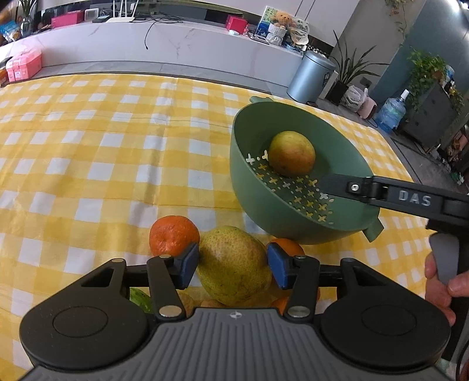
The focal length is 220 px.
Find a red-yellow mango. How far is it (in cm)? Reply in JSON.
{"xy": [292, 152], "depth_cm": 27.1}
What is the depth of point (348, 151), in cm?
28.5
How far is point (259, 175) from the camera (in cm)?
30.0
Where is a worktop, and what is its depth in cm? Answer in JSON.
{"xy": [88, 152], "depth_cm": 23.4}
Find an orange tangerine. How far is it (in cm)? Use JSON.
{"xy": [173, 239], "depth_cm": 16.1}
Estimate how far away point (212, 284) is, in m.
0.15
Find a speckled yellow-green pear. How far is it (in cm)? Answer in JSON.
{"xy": [233, 265], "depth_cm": 14.3}
